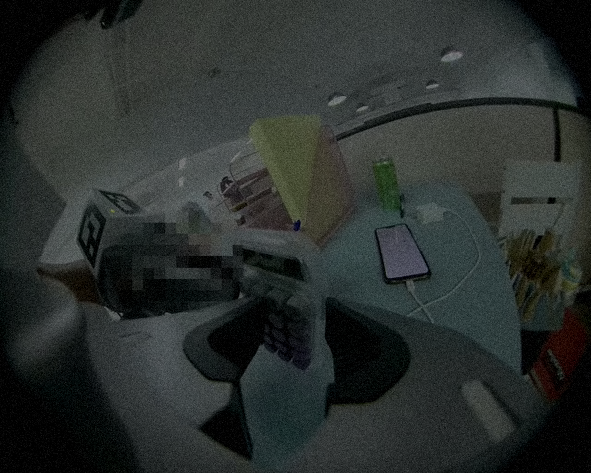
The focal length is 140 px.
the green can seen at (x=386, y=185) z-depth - 316 millimetres
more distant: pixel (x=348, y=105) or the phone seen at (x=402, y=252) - pixel (x=348, y=105)
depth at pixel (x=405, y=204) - 346 millimetres
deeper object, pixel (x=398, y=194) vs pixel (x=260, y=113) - pixel (x=260, y=113)
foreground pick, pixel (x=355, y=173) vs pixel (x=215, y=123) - pixel (x=355, y=173)
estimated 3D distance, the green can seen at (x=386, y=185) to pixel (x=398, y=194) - 51 millimetres
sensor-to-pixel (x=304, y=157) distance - 316 millimetres
